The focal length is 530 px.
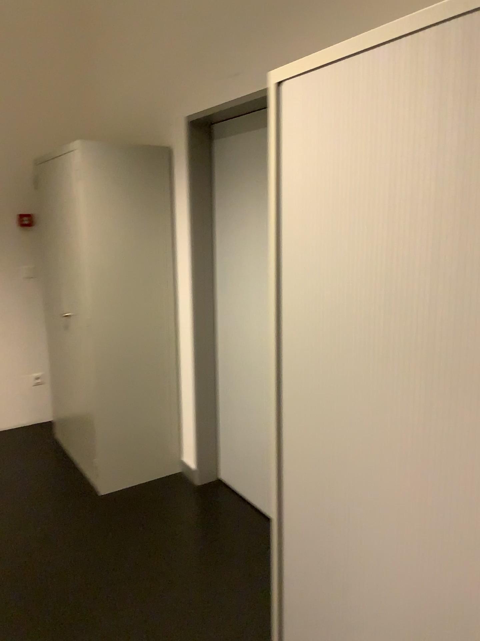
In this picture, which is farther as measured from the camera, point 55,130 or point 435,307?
point 55,130

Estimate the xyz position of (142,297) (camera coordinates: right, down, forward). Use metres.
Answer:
(-0.53, -0.09, 2.95)

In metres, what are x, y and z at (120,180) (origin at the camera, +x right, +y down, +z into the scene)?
(-0.62, -0.70, 2.79)

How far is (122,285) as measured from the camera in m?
2.88

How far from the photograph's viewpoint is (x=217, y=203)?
282cm

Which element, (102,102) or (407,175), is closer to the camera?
(407,175)

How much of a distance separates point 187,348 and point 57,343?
1074mm

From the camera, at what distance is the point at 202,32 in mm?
2545

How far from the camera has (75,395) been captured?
3186 millimetres

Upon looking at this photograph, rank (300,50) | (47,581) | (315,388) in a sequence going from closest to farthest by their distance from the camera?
(315,388)
(300,50)
(47,581)

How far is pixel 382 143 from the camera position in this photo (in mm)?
1152

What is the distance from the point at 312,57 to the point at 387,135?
315 mm

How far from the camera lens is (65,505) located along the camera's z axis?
111 inches

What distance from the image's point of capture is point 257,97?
2225mm

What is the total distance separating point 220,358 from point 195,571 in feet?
3.55

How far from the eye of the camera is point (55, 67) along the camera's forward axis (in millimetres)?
3764

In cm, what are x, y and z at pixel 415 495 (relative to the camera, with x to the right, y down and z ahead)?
(39, 40, 118)

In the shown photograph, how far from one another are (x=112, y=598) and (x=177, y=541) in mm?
445

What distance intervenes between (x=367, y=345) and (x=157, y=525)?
183 cm

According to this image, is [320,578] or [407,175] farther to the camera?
[320,578]

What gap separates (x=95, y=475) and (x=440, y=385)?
7.85ft

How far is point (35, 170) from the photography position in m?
3.64

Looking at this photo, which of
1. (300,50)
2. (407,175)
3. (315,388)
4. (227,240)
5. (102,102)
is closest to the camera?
(407,175)
